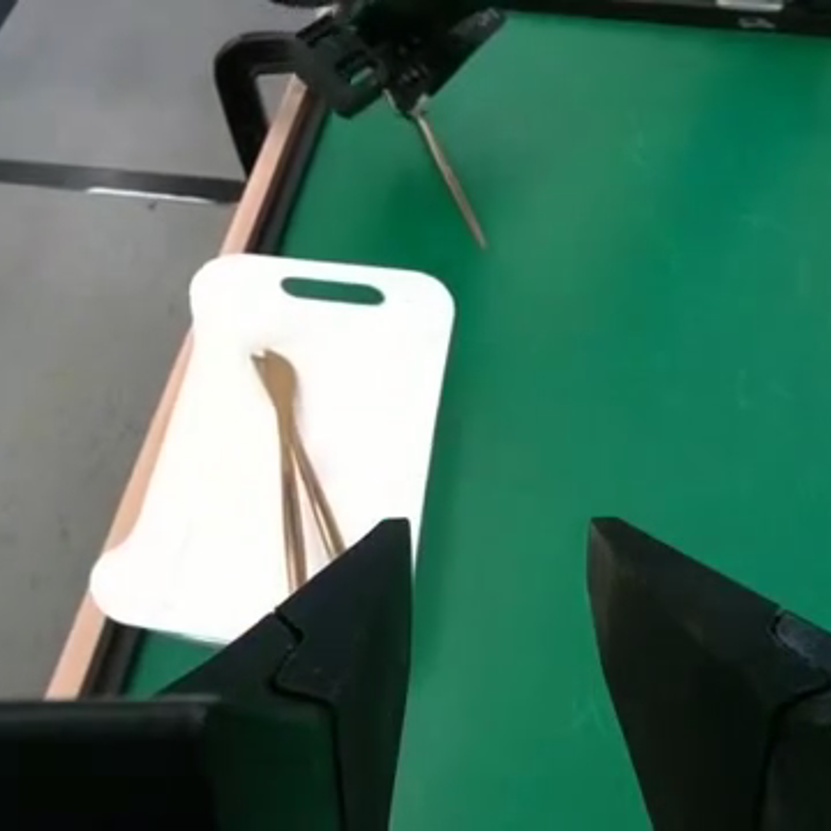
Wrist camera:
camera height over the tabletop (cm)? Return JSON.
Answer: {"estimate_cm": 39.5}
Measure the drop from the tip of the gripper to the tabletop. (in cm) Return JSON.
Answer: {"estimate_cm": 28.8}
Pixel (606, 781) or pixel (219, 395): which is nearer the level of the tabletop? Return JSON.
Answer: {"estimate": "pixel (606, 781)"}
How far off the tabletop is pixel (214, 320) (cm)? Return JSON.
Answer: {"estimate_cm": 6.7}
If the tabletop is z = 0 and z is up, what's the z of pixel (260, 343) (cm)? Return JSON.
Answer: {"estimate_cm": 4.0}
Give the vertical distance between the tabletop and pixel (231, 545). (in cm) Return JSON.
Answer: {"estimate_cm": 1.9}
